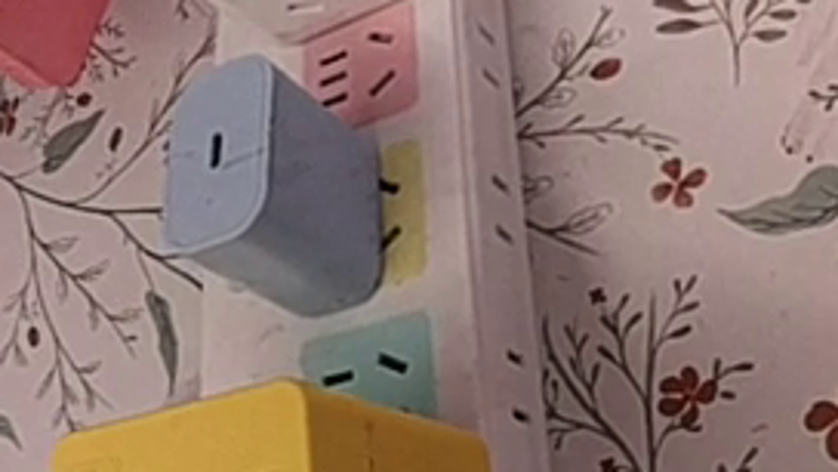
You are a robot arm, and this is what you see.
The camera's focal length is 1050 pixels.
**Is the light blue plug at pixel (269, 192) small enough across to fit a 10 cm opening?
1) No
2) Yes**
2) Yes

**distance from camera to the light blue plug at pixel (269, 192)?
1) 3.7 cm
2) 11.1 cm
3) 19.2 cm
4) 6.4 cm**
3) 19.2 cm

